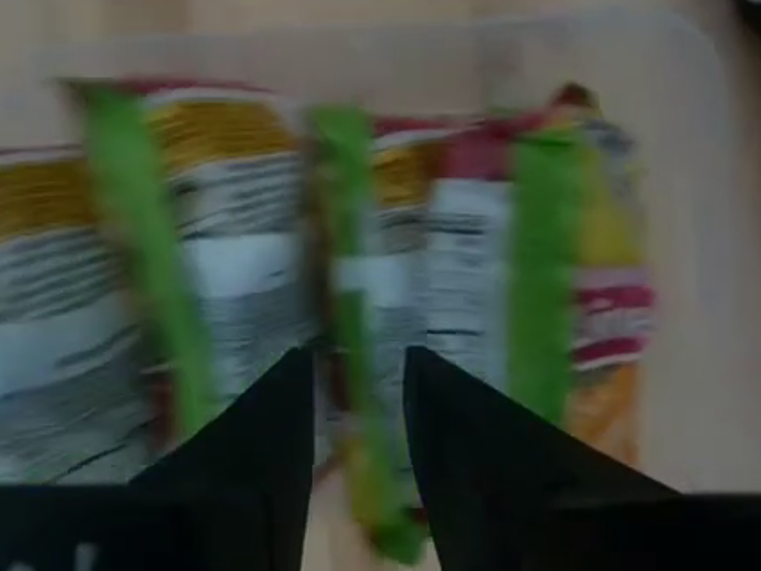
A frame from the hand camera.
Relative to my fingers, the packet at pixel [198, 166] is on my left.
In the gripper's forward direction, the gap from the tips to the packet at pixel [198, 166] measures 1.8 in.
